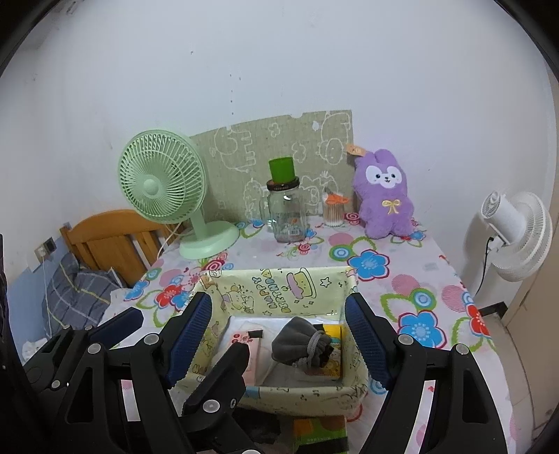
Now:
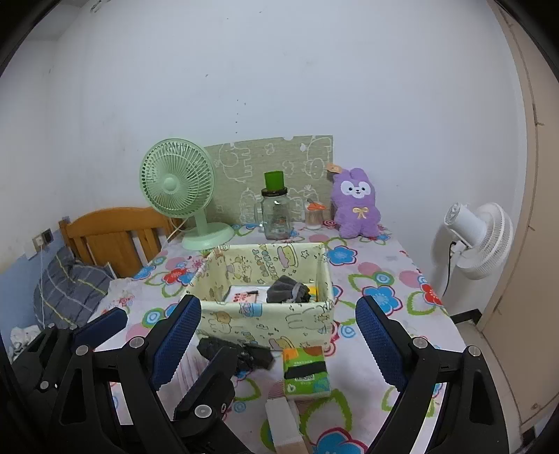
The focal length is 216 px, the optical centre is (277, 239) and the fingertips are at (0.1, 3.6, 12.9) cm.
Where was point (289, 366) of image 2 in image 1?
[300, 444]
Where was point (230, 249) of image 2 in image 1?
[223, 276]
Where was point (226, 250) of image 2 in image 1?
[218, 277]
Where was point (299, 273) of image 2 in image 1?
[318, 304]
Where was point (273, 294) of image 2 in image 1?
[280, 350]
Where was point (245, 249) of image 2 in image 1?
[243, 277]
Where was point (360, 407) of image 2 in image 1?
out of view
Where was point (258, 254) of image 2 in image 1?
[260, 282]
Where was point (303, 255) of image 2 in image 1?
[322, 283]
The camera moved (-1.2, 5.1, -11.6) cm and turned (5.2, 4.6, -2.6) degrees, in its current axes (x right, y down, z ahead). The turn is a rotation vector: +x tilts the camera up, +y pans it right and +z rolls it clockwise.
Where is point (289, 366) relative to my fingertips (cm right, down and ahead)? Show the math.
In image 1: (300, 444)
Lens distortion: too large to triangulate
Estimated depth ≈ 23.4 cm
Right of the camera ≈ 1.4 cm
Down from the camera ≈ 15.7 cm
Offset = (right, down, depth) - fingertips = (1.4, 15.7, 23.4) - (0.1, 3.6, 12.9) = (1.3, 12.1, 10.5) cm
Is that point where the fingertips would close? no
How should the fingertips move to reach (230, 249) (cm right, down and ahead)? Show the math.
In image 1: (223, 276)
Lens distortion: small
Corrected for the turn = (223, 276) rotated by (-5.2, -4.6, 2.6) degrees = (201, 295)
Parallax in y = 295 - 249 = 46 px
Pixels from centre = 295 - 239 = 56 px
Depth = (focal length * move down - pixels from centre * move ahead) / parallax = (216 * 5.1 - 56 * (-11.6)) / 46 = (1101.6 - (-649.6)) / 46 = 1751.2 / 46 = 38.1 cm
Right of the camera ≈ -8.5 cm
Down from the camera ≈ 1.8 cm
Offset = (right, down, depth) - fingertips = (-8.5, 1.8, 38.1) - (0.1, 3.6, 12.9) = (-8.6, -1.8, 25.2) cm
Is that point where the fingertips would close? no
